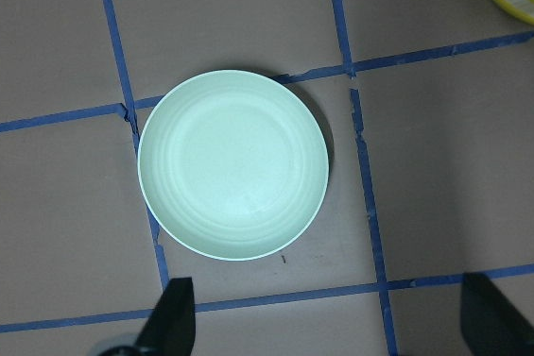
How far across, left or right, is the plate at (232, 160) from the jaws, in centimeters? Left by 7.7 cm.
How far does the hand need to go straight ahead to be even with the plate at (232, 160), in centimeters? About 31.4 cm.
